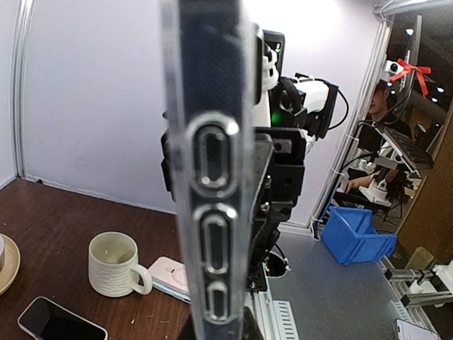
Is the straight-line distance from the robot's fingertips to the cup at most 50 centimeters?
yes

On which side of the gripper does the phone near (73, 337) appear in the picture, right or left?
left

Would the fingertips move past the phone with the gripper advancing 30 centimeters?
yes

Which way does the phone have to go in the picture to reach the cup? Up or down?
up

